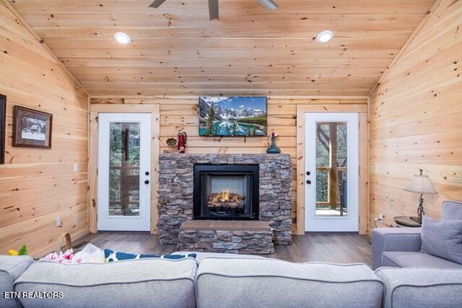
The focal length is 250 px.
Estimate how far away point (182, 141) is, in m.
4.02
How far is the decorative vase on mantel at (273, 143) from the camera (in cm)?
397.3
